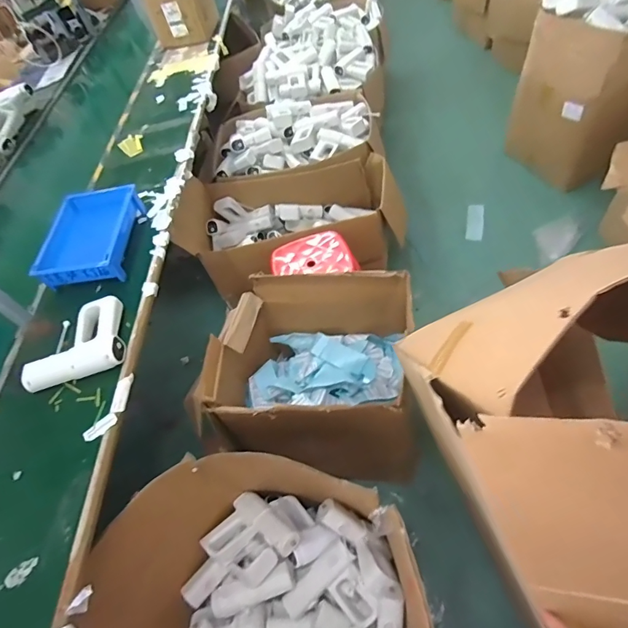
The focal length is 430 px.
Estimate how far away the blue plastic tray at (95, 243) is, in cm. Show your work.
Edge pixels: (30, 274), (135, 186)
Physical size ≈ 37.1 cm
Size in pixels = √((135 - 30)² + (274 - 186)²) = 137 px
Distance = focal length · physical size / size in pixels = 430 · 37.1 / 137 = 116.4 cm
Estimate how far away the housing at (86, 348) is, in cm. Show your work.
Edge pixels: (20, 380), (125, 345)
Physical size ≈ 25.3 cm
Size in pixels = √((125 - 20)² + (380 - 345)²) = 111 px
Distance = focal length · physical size / size in pixels = 430 · 25.3 / 111 = 98.0 cm
